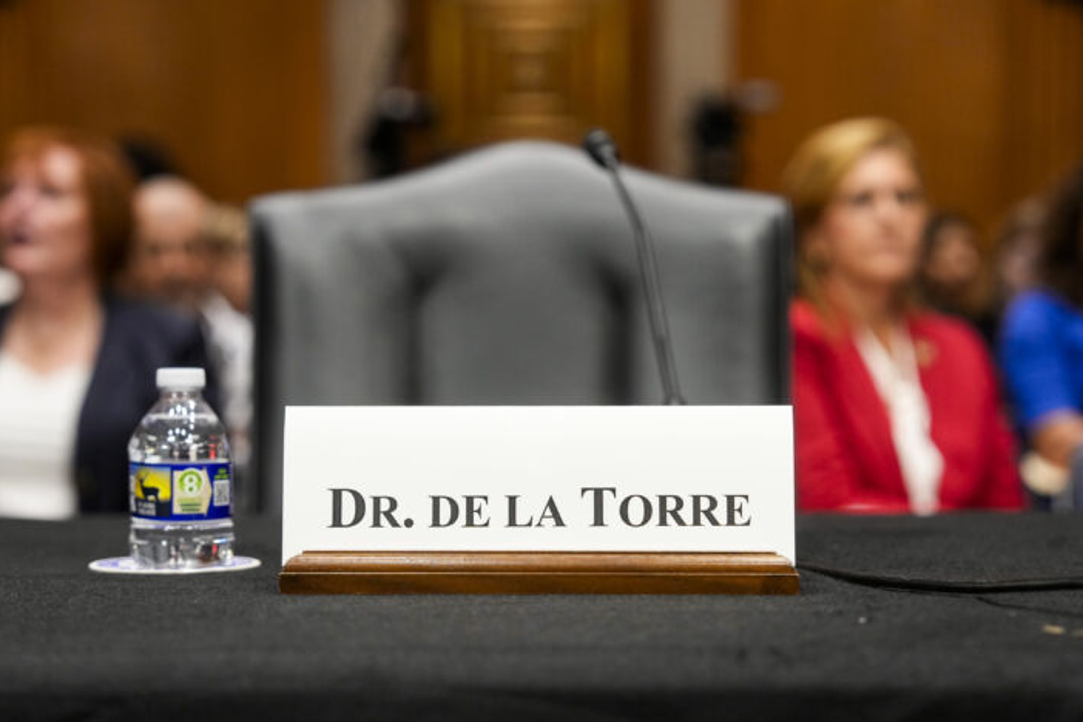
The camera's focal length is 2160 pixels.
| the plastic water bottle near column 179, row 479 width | 0.07 meters |
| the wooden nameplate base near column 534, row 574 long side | 0.31 meters |
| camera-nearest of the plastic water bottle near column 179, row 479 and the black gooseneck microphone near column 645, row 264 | the plastic water bottle |
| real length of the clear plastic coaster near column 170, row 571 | 0.11 meters |
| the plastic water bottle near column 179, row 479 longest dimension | 0.13 meters |
